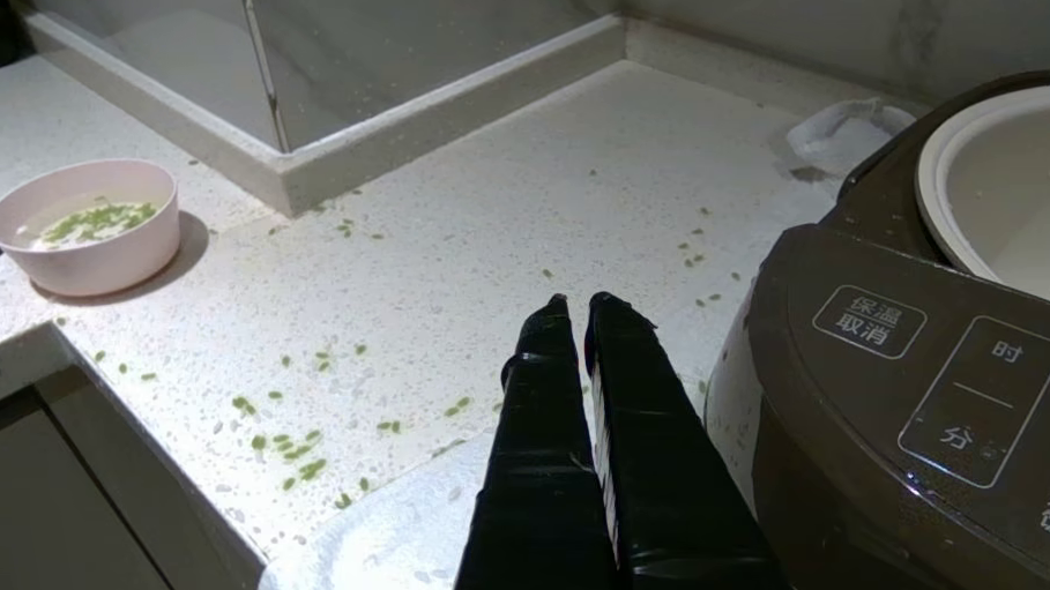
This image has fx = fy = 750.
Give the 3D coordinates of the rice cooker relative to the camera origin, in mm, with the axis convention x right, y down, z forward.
(98, 11, 156)
